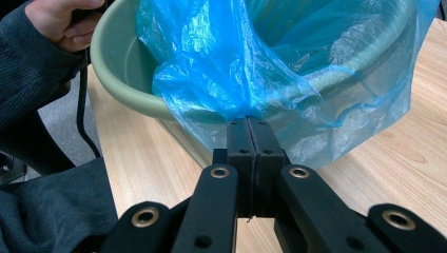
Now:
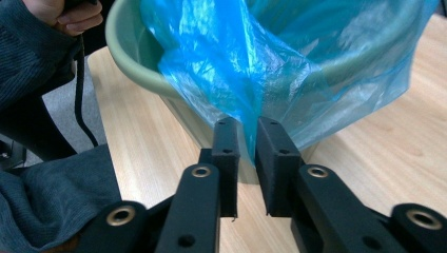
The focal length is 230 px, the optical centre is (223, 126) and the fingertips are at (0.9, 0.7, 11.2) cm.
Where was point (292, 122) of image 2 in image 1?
[293, 138]
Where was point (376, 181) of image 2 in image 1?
[379, 191]
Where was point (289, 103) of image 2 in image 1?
[287, 120]
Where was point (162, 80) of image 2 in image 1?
[154, 101]
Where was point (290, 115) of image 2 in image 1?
[289, 131]
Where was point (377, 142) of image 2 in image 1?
[378, 149]
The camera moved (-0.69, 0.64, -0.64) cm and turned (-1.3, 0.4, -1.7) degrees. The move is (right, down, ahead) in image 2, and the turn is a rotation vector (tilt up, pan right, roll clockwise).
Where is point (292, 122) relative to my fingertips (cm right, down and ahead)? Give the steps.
Match in image 1: (293, 138)
Lens distortion: small
Corrected for the turn = (293, 138) rotated by (1.3, -0.4, 1.7) degrees = (291, 135)
Disparity in y = 135 - 122 = 13 px
Pixels from centre = 135 - 126 = 9 px
Depth = (focal length * move down - pixels from centre * move ahead) / disparity = (230 * 0.64 - 9 * (-0.64)) / 13 = (147.2 - (-5.76)) / 13 = 152.96 / 13 = 11.8 cm
Right of the camera = (x - centre x) * depth / focal length = (292 - 223) * 11.8 / 230 = 3.5 cm
Down from the camera = (y - centre y) * depth / focal length = (122 - 126) * 11.8 / 230 = -0.2 cm
From the fingertips = (right, down, depth) - fingertips = (3.5, -0.2, 11.8) - (0.9, 0.7, 11.2) = (2.6, -0.9, 0.6) cm
Between the fingers? maybe
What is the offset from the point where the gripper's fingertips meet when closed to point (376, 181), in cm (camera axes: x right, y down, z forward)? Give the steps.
Match in image 1: (379, 191)
Lens distortion: small
Corrected for the turn = (379, 191) rotated by (1.3, -0.4, 1.7) degrees = (374, 190)
Disparity in y = 190 - 181 = 9 px, too small to triangulate
Estimated depth: about 26.4 cm
Right of the camera: about 17.8 cm
Down from the camera: about 6.5 cm
From the fingertips = (right, down, depth) - fingertips = (17.8, 6.5, 26.4) - (0.9, 0.7, 11.2) = (16.9, 5.8, 15.2) cm
Between the fingers? no
